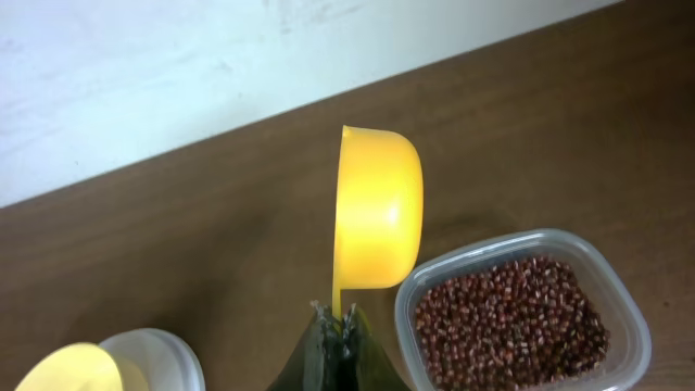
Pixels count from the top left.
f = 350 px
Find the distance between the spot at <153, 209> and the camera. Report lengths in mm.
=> 475
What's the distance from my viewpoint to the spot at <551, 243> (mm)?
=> 273
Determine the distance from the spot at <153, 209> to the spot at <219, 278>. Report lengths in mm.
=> 157
